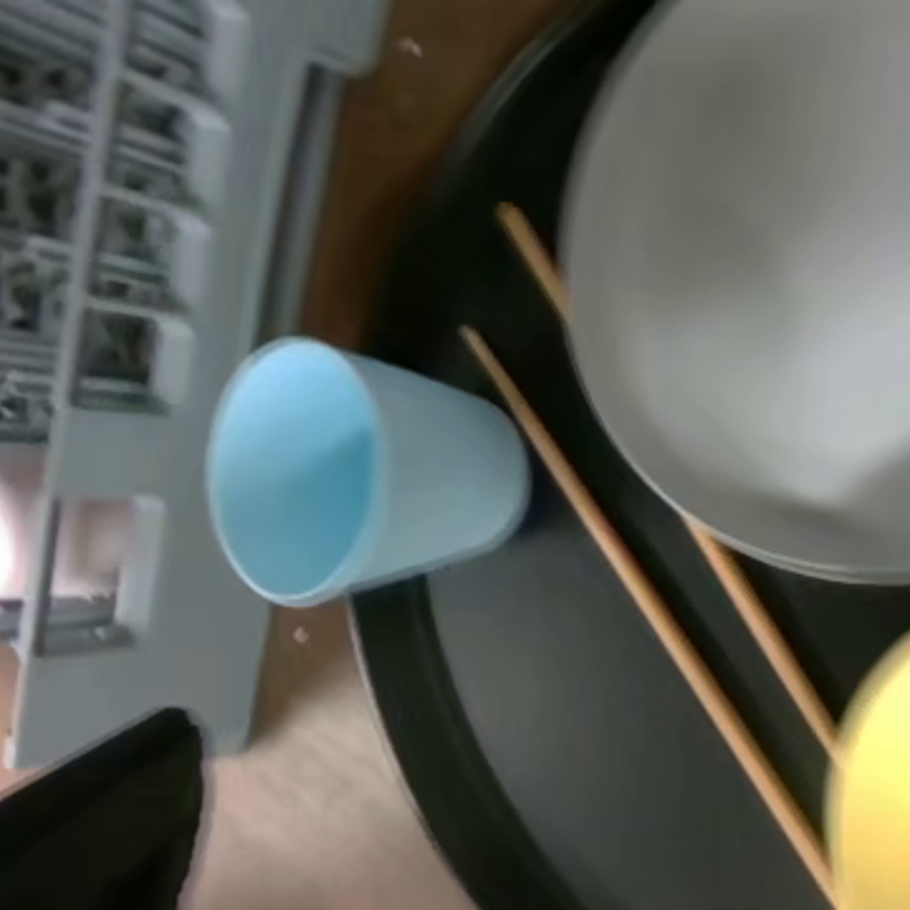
[INFO] jaw tips to the blue cup forward along the tool axis: 0.135 meters
[INFO] the blue cup lateral side relative to the gripper: Left
[INFO] distance, fingertips to the thin wooden chopstick located at <757, 618>: 0.158 meters
